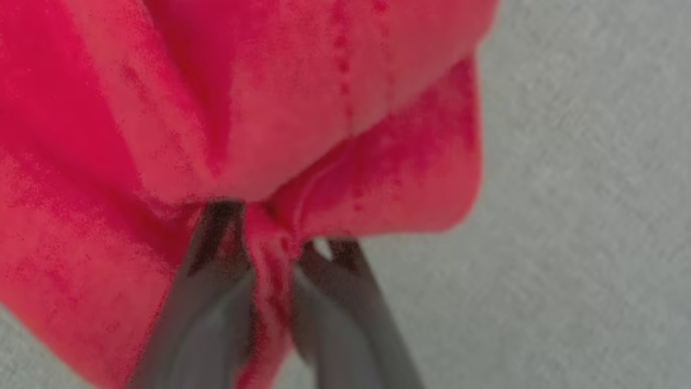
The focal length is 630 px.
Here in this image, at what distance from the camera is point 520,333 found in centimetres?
23.5

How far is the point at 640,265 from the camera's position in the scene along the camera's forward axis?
0.809 ft

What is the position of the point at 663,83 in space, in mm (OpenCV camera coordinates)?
(119, -43, 247)

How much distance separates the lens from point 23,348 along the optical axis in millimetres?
197

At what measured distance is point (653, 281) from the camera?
0.248 metres

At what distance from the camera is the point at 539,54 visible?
232 millimetres

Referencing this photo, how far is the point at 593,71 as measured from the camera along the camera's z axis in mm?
238

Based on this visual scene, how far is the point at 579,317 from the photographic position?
0.790 ft

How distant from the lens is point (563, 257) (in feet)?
0.781

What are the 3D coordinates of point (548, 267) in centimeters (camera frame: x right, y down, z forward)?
(7.2, 2.6, 23.6)

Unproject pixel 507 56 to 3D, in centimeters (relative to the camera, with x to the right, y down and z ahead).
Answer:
(5.7, -5.0, 22.8)

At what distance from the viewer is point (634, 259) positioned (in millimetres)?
246
